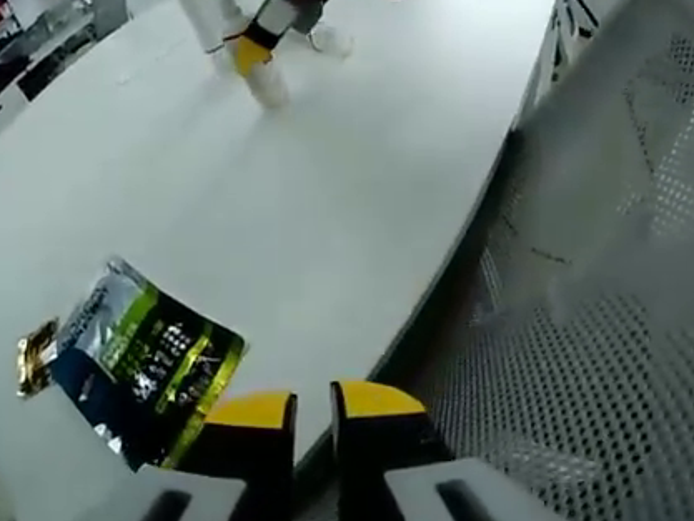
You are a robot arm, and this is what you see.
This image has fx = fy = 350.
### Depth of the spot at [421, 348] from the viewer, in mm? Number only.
189

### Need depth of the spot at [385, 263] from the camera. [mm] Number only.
207

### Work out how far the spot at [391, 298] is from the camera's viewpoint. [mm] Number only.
196

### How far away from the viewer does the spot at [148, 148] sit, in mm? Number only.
315

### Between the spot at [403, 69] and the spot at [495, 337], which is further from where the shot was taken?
spot at [403, 69]

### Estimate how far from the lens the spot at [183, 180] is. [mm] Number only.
277

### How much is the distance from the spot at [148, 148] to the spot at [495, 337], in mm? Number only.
359

